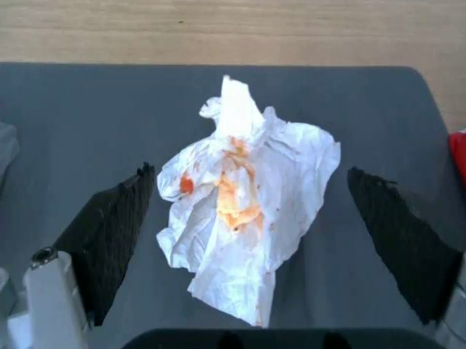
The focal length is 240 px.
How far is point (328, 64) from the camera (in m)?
0.200
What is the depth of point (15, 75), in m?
0.151
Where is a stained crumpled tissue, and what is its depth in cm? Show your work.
Position in the image: (247, 204)
Edge pixels: (163, 166), (307, 230)
Apparent span = √((307 - 163)² + (230 - 166)²) = 158 px
Real span ≈ 9.1 cm
Depth = focal length · real span / apparent span = 240 · 9.1 / 158 = 13.8 cm
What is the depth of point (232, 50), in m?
0.190
